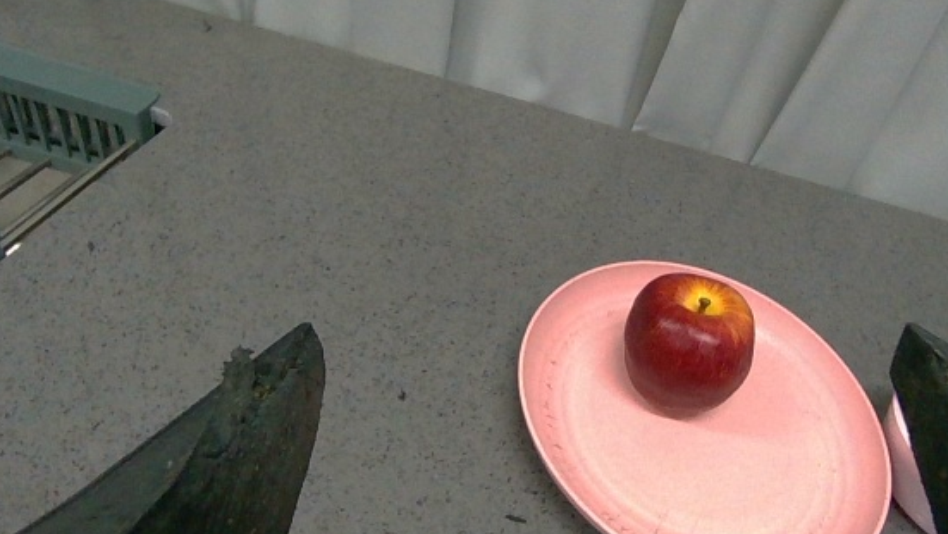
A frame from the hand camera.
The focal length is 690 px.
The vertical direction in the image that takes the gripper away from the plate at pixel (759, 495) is up.
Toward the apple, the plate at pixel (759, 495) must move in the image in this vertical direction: up.
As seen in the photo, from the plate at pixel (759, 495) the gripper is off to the left.
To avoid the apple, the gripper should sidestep left.
